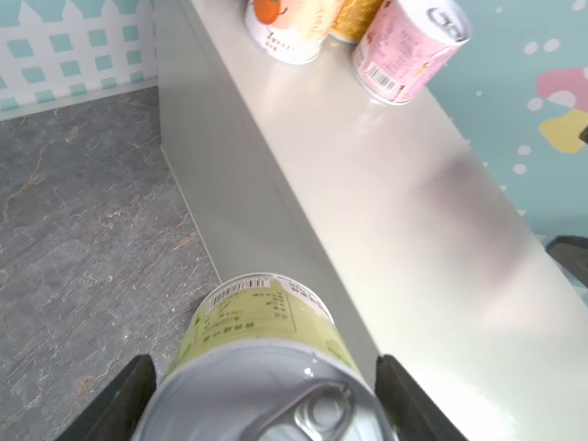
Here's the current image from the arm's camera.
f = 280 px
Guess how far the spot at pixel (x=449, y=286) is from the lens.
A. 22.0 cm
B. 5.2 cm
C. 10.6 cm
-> A
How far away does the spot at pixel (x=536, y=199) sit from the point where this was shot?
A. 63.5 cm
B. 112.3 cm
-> A
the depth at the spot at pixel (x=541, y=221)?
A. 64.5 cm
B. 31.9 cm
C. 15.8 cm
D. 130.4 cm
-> A
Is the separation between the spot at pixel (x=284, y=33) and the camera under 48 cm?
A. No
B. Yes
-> B
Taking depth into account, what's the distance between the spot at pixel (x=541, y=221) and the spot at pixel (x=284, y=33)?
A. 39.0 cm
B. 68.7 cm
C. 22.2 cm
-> B
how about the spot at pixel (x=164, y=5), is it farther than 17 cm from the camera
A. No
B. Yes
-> B
